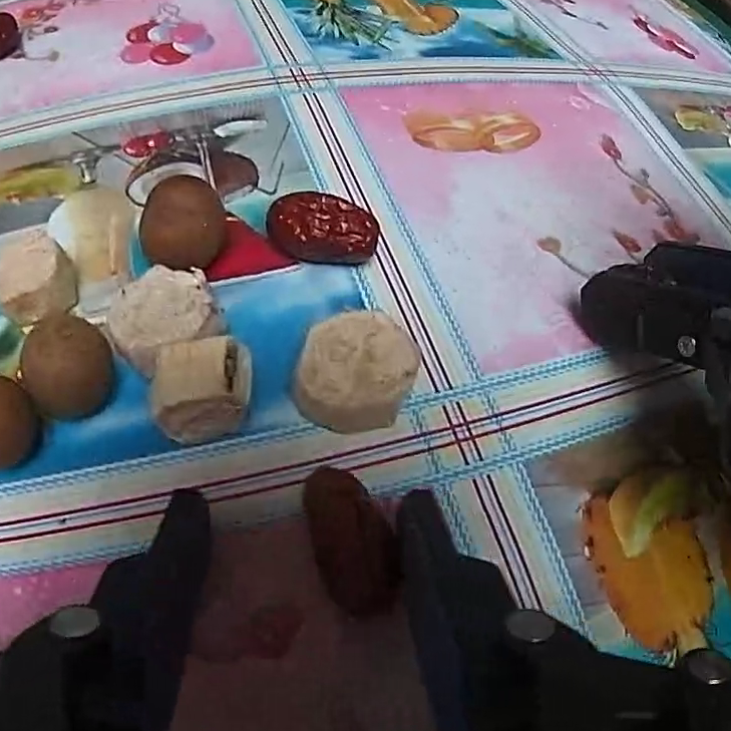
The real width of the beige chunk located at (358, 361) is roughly 2.5 cm.
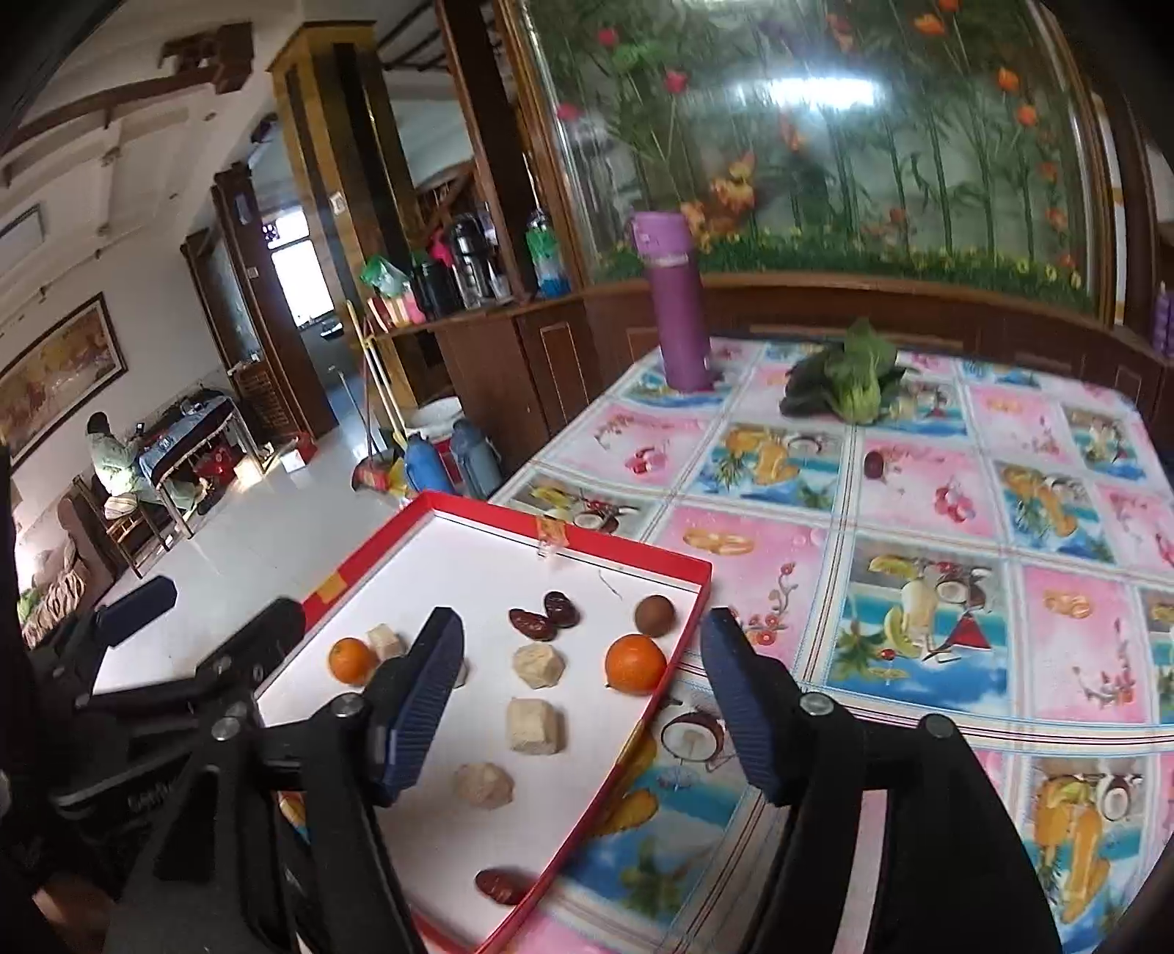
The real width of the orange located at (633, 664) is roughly 3.2 cm.
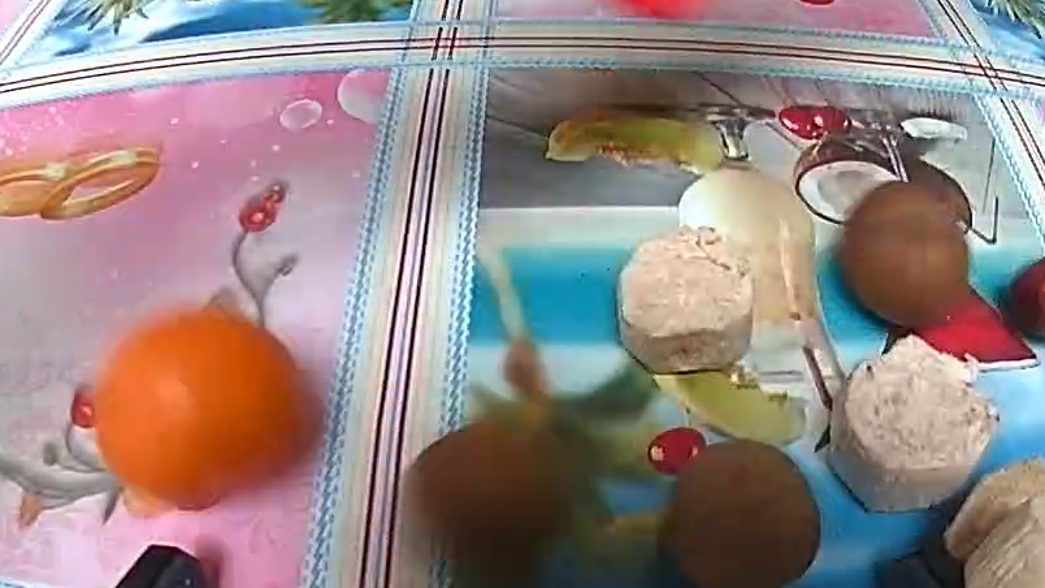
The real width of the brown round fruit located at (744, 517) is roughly 2.2 cm.
